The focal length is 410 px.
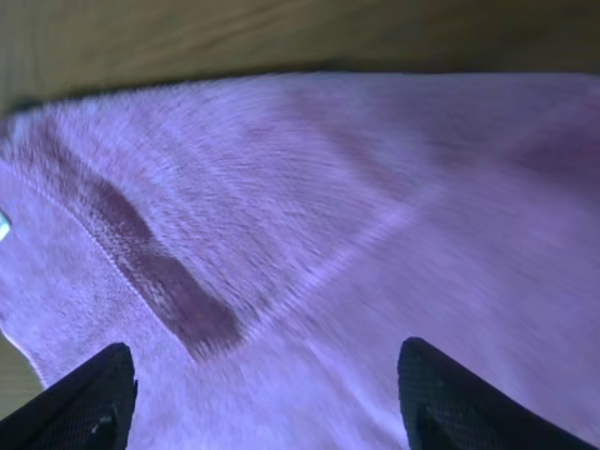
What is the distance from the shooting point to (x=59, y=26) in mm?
201

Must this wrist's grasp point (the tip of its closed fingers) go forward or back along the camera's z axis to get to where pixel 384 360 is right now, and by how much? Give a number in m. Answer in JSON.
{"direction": "forward", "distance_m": 0.081}

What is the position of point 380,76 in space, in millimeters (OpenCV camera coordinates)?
(32, -59, 165)

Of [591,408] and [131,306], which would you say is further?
[131,306]

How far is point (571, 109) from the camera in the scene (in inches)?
5.93

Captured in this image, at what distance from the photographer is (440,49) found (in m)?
0.158

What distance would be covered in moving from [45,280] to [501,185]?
0.234 m

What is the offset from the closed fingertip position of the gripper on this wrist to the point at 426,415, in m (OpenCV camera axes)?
(0.035, 0.004, -0.011)

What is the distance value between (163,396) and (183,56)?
0.172m

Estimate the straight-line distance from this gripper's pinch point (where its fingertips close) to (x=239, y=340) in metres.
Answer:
0.103

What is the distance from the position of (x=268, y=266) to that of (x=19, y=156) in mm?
152

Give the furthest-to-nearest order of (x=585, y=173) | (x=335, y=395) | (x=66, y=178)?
(x=66, y=178), (x=335, y=395), (x=585, y=173)

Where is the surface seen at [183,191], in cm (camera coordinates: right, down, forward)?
(-5.8, -1.6, 19.4)

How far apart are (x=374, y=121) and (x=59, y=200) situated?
16.2cm

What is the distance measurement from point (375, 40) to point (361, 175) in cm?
5.4

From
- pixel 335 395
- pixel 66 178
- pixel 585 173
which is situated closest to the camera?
pixel 585 173

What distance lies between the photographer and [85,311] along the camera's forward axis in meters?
0.214

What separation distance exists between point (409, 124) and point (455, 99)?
0.72 inches

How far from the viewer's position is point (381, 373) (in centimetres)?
17.6

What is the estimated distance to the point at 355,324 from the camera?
0.584ft

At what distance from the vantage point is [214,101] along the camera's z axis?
0.183 meters

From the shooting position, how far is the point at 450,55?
15.8 cm

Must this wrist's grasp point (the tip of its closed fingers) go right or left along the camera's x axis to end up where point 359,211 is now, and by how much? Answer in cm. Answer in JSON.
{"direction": "right", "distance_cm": 3.4}

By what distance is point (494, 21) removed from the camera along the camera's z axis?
15.3 cm

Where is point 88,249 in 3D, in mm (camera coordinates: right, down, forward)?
(-115, 13, 210)

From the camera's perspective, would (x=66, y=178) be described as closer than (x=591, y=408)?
No

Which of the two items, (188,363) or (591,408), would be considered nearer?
(591,408)
